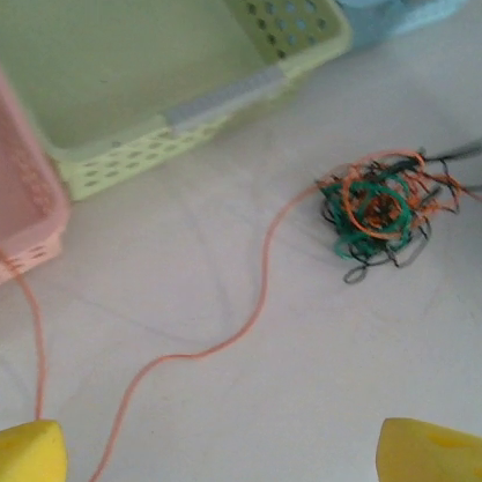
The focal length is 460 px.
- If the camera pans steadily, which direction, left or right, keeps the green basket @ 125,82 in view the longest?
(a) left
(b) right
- (a) left
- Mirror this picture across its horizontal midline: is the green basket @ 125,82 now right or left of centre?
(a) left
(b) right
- (a) left
